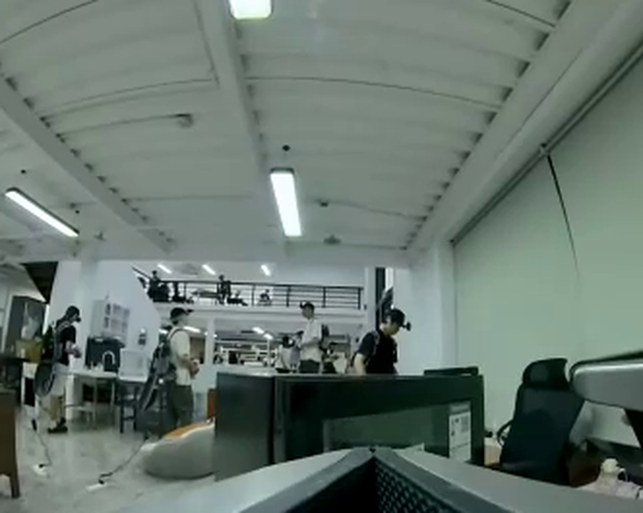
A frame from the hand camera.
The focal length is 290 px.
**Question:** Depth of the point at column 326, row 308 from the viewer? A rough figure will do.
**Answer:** ~435 cm

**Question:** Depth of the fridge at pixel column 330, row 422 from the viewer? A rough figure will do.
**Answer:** ~29 cm

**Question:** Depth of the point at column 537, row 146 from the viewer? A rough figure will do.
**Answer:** ~172 cm

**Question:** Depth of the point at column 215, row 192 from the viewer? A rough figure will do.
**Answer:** ~317 cm

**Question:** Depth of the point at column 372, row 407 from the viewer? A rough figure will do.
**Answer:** ~32 cm

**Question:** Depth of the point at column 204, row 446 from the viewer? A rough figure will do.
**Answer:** ~214 cm

